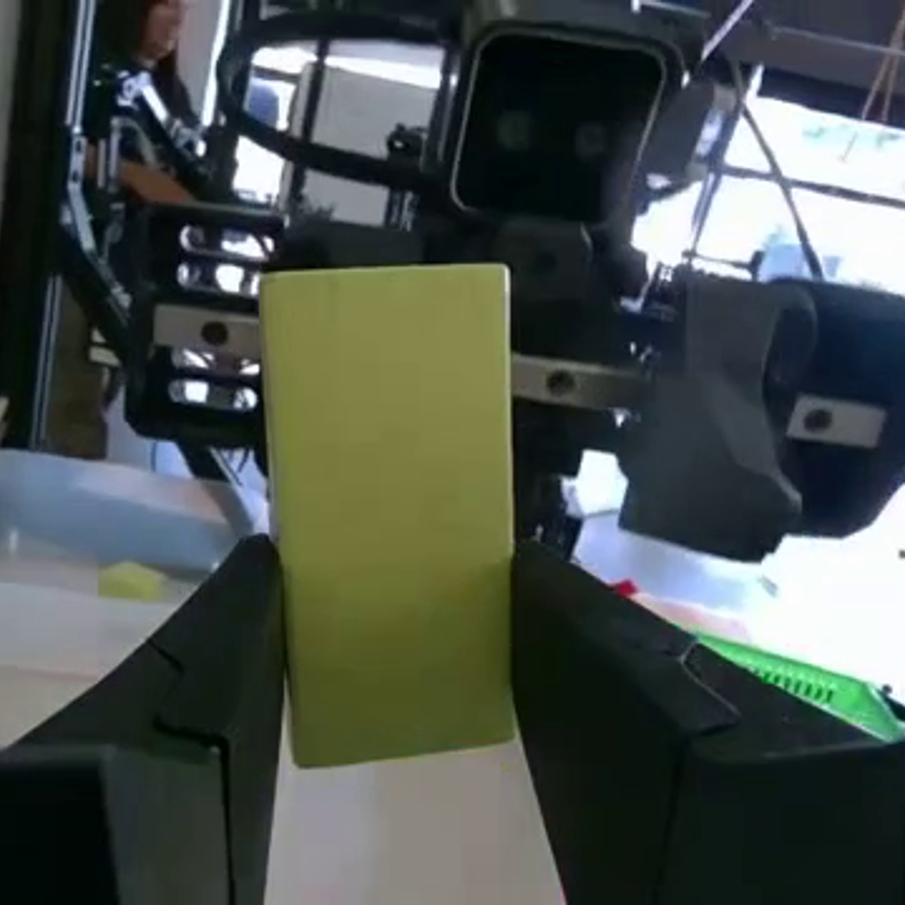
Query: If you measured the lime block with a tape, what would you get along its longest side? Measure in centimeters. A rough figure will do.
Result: ~6 centimeters
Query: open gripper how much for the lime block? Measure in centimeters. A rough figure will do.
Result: ~3 centimeters
